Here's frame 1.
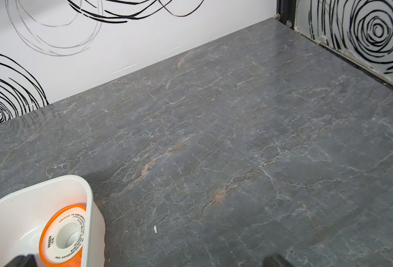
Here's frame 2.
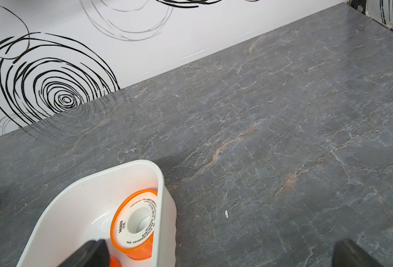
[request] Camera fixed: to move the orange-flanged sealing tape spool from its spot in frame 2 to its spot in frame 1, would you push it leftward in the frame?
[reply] yes
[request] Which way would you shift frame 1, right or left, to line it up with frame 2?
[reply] right
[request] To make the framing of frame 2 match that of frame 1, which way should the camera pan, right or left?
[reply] right
